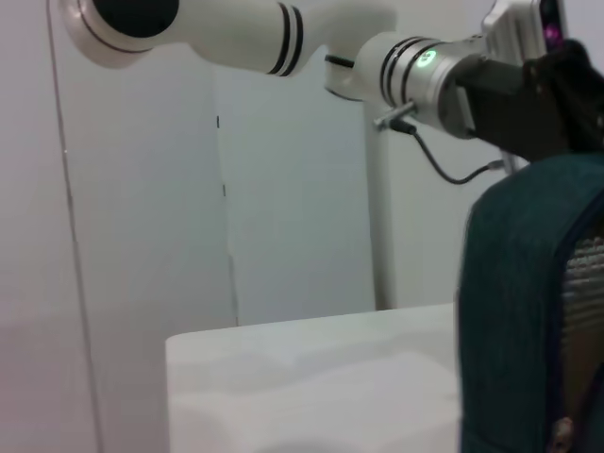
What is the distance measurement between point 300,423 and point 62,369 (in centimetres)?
114.0

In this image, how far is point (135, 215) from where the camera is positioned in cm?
144.1

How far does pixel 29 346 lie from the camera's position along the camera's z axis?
138.6 centimetres

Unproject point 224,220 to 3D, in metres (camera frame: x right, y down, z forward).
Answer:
(-0.220, -0.021, 1.494)

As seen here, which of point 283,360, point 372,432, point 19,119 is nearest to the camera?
point 372,432

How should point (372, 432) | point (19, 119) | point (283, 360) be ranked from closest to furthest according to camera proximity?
point (372, 432), point (283, 360), point (19, 119)

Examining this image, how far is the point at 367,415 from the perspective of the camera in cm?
45.7

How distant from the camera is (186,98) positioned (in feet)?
4.773

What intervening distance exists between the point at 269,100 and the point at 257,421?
107.2 centimetres

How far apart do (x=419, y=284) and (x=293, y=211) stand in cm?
41.0

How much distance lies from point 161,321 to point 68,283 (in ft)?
0.794

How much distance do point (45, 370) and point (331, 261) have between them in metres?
0.741

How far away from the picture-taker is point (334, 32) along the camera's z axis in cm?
48.4

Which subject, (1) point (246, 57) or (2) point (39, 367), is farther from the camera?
(2) point (39, 367)

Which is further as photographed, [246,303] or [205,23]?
[246,303]

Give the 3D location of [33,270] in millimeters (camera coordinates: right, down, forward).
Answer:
(-661, 101, 1388)

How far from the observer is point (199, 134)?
1469 mm

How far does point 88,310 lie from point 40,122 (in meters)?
0.469

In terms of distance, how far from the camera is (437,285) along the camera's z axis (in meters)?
1.117

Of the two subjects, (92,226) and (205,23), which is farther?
(92,226)

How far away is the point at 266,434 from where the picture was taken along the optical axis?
0.430 m

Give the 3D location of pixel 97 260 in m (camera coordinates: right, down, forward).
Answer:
(-0.520, 0.081, 1.421)

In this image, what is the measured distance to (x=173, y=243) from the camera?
4.810ft
